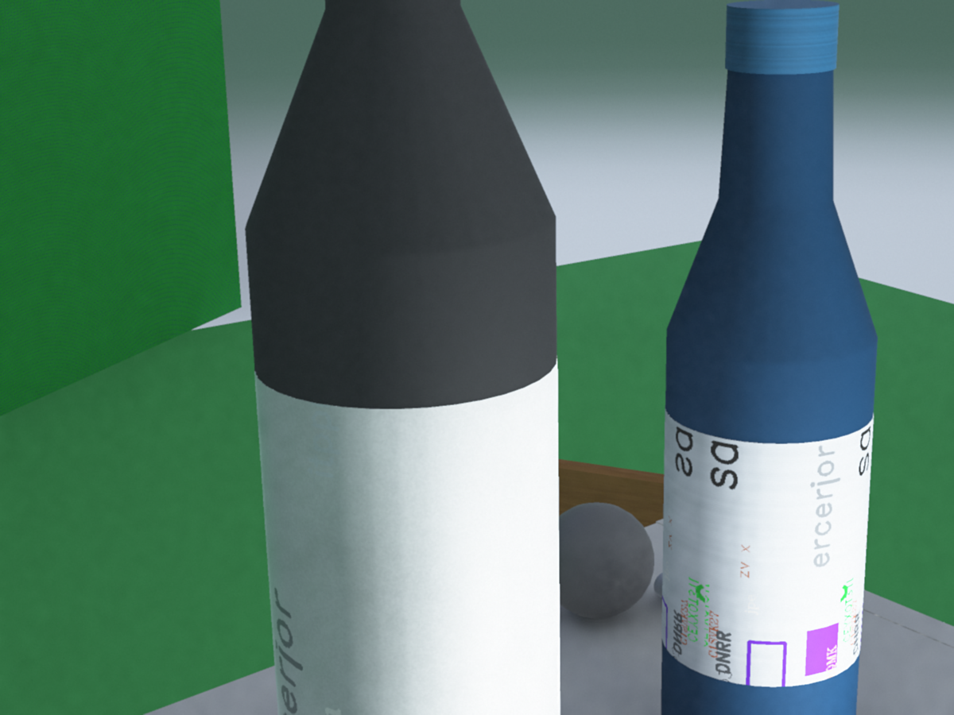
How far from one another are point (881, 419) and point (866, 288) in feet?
4.96

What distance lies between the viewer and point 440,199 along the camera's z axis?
1.133 ft

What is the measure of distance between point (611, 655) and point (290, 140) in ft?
0.86

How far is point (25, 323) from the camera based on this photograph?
4.82 m

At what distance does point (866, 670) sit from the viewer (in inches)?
21.07

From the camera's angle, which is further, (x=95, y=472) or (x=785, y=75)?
(x=95, y=472)

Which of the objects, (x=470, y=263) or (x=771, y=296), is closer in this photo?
(x=470, y=263)

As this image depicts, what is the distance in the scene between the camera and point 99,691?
123.09 inches

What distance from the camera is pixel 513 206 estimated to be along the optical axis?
0.36 m

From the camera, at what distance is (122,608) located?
11.418 ft

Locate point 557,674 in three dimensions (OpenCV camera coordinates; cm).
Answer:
(2.1, 8.4, 40.7)

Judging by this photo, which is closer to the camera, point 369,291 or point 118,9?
point 369,291

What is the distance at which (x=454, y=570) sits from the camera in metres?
0.37

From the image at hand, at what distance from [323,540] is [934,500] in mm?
3814

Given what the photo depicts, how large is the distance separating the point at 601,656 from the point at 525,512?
189 mm

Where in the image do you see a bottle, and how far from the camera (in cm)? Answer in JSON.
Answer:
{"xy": [769, 400], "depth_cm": 42.1}

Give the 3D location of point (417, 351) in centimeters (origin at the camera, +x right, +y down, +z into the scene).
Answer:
(-1.3, -0.1, 35.0)

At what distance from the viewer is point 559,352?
5.27 meters
